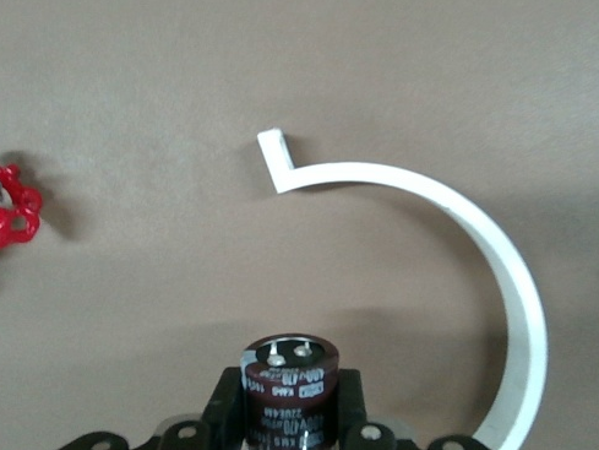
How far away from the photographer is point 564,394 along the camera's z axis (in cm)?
21.4

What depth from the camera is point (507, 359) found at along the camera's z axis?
0.697 ft

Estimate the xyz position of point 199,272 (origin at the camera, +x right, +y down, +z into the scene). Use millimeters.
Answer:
(-47, 22, 225)

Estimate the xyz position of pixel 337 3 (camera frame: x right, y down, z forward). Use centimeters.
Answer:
(1.7, -9.8, 21.1)

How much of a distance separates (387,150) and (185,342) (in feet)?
0.429

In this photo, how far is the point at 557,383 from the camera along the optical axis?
0.214 meters

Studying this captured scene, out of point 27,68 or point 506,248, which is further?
point 27,68

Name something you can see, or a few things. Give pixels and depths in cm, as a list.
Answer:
- dark brown capacitor (289,416): 13.2 cm

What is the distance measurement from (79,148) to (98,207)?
2.9 cm

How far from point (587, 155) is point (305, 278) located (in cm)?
13.8

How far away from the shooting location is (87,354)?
0.233m

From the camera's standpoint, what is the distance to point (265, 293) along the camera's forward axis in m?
0.223

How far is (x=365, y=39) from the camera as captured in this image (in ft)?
0.691

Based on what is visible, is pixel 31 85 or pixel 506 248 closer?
pixel 506 248

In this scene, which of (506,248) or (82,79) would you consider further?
(82,79)

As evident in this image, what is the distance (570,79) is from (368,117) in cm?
9.0

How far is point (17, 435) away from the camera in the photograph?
9.41 inches

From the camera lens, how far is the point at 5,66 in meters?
0.225
